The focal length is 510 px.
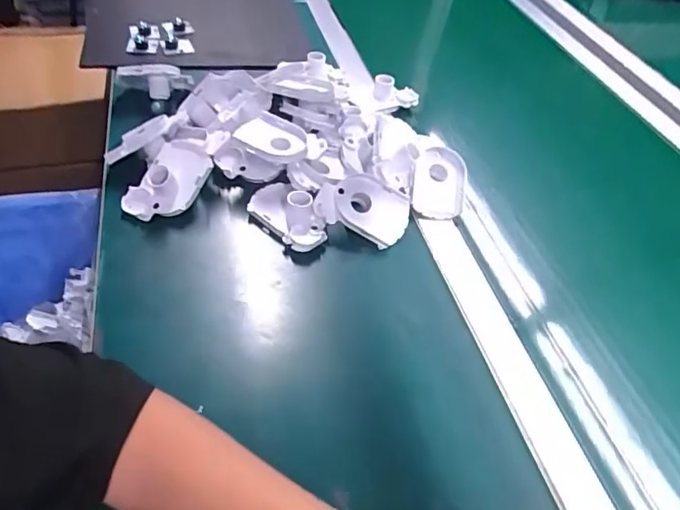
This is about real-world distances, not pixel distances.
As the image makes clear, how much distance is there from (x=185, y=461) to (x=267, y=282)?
23.9cm

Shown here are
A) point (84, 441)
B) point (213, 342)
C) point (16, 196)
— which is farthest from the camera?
point (16, 196)

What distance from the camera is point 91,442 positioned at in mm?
276

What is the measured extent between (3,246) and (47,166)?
25.03 inches

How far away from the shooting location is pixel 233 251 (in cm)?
52.7

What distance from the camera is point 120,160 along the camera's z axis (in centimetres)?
56.5

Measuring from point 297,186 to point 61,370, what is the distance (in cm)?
33.2

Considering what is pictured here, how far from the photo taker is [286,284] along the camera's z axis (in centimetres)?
51.1

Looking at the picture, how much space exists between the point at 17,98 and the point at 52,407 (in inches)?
56.65

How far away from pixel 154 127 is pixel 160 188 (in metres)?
0.116

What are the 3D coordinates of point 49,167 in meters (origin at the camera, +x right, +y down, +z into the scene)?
(-0.759, -0.228, 1.284)

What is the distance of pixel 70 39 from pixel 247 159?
1081 millimetres

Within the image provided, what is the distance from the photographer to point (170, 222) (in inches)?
21.36

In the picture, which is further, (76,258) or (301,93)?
(76,258)

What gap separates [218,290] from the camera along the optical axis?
483 millimetres

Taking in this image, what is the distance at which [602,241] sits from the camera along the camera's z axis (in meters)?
1.153

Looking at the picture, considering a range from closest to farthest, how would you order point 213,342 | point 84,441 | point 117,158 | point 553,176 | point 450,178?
1. point 84,441
2. point 213,342
3. point 117,158
4. point 450,178
5. point 553,176

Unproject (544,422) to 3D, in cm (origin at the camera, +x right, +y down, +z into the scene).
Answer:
(27.2, 22.8, 70.9)

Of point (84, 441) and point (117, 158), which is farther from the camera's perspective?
point (117, 158)

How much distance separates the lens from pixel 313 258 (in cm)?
53.8

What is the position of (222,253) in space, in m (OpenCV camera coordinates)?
(-0.123, 0.000, 0.522)

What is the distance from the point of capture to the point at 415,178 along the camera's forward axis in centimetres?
61.9

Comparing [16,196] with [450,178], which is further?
[16,196]
